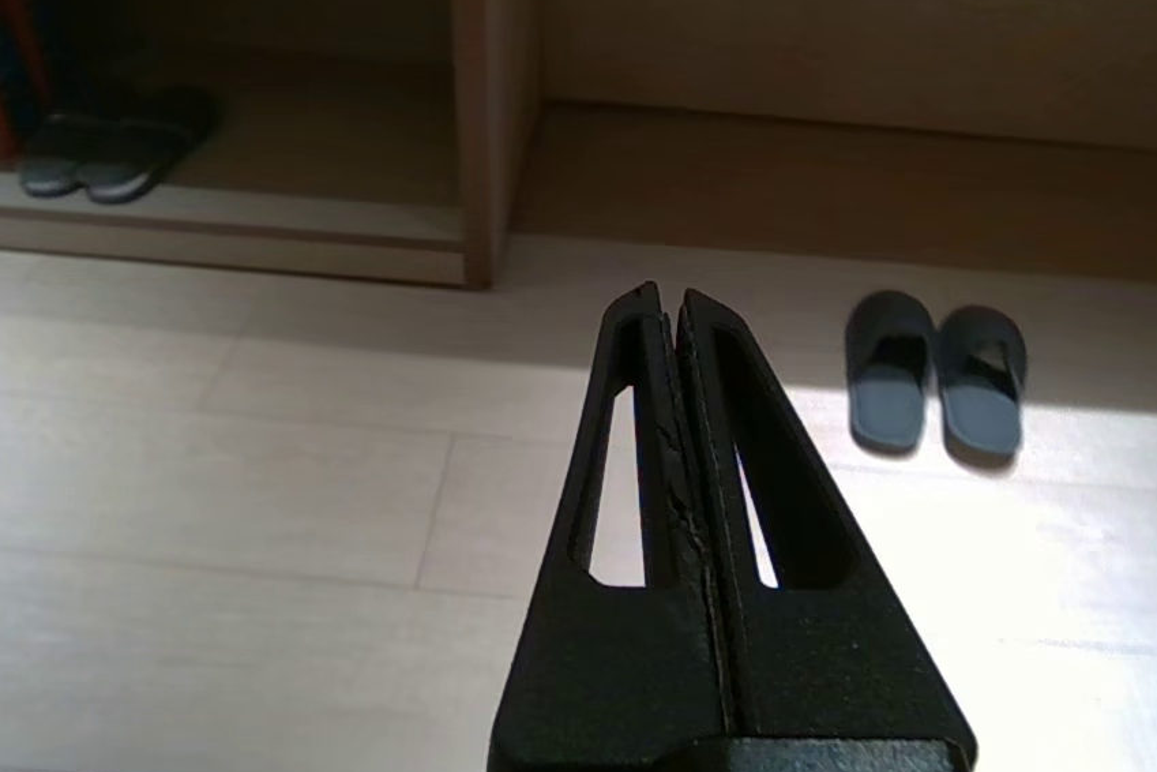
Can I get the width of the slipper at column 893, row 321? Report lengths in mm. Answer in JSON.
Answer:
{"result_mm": 95}
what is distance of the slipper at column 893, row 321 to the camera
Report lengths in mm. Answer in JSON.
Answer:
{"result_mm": 1080}
